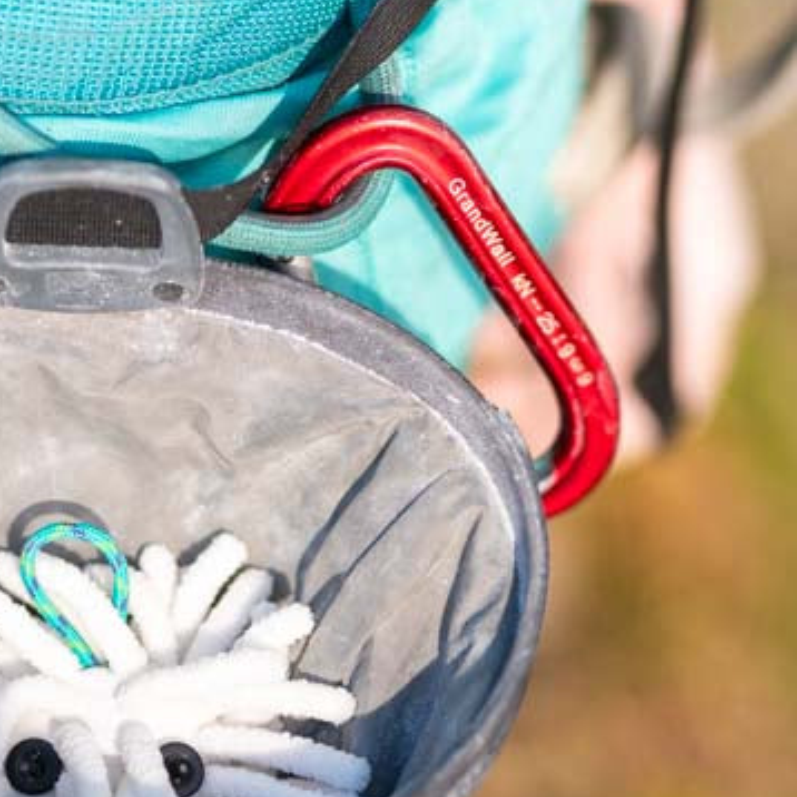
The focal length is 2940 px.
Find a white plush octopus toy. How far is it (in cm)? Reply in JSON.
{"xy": [123, 702], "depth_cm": 54.1}
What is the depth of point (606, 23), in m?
0.667
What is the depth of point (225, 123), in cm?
52.5
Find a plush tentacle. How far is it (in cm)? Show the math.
Position in the image: (283, 755)
Edges: (197, 735), (368, 773)
Apparent size = √((368 − 197)² + (773 − 735)²) = 175 px
Physical size ≈ 3.2 cm
Distance from the camera = focal length × physical size / apparent size = 2940 × 3.2 / 175 = 53.8 cm
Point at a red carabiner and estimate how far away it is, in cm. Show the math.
Position in the image: (488, 259)
Edges: (350, 116), (613, 455)
Apparent size = √((613 − 350)² + (455 − 116)²) = 429 px
Physical size ≈ 7.9 cm
Distance from the camera = focal length × physical size / apparent size = 2940 × 7.9 / 429 = 54.1 cm
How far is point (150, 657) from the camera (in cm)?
56.1
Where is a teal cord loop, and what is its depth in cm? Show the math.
Position in the image: (47, 604)
Edges: (67, 522), (83, 668)
Apparent size = √((83 − 67)² + (668 − 522)²) = 147 px
Physical size ≈ 2.8 cm
Distance from the camera = focal length × physical size / apparent size = 2940 × 2.8 / 147 = 56.0 cm
